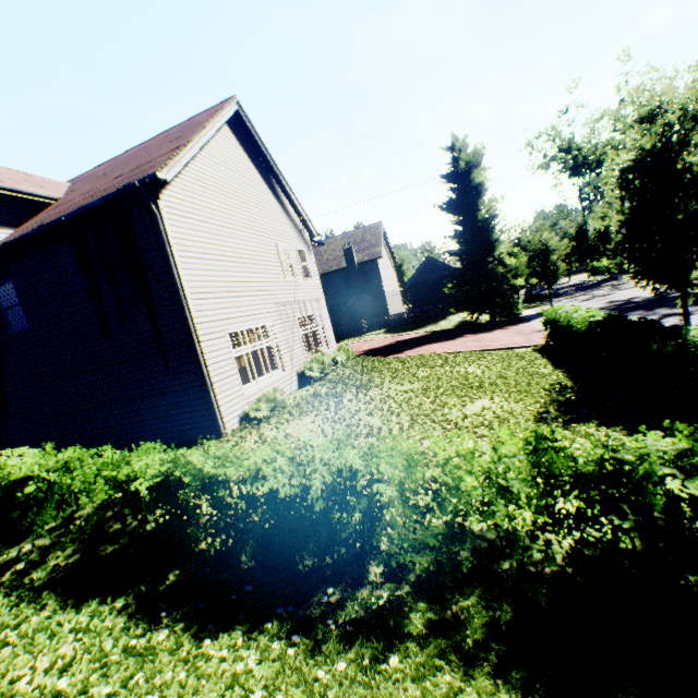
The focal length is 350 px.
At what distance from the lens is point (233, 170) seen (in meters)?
12.8

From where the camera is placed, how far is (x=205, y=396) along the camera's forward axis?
9.69 metres

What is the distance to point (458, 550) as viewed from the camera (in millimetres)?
4094

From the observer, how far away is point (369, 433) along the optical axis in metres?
8.78

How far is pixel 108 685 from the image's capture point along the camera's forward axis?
3463 mm

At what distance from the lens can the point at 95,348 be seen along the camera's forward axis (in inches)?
414

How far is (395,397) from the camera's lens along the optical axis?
11.5 meters

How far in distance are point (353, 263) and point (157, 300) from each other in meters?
27.6

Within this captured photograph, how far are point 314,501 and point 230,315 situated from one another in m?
7.91

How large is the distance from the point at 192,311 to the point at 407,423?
21.2ft

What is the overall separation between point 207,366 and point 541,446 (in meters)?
8.24

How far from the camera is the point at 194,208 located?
33.8 feet

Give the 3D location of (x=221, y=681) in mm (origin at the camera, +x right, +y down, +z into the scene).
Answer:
(-1237, 3234, 3398)

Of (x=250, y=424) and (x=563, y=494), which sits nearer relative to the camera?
(x=563, y=494)

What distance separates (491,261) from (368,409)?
20851mm

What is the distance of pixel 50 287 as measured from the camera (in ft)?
34.8

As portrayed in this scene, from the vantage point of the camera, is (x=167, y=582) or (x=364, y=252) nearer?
(x=167, y=582)

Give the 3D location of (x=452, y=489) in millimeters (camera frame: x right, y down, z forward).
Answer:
(1175, 1598, 3980)

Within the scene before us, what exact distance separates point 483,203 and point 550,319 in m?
14.9

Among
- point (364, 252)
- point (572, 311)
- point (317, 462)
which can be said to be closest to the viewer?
point (317, 462)

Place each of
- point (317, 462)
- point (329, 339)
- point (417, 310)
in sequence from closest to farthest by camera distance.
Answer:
1. point (317, 462)
2. point (329, 339)
3. point (417, 310)

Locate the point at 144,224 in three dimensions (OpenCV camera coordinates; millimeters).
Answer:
(-5420, -3310, 9250)

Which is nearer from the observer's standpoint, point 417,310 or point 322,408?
point 322,408
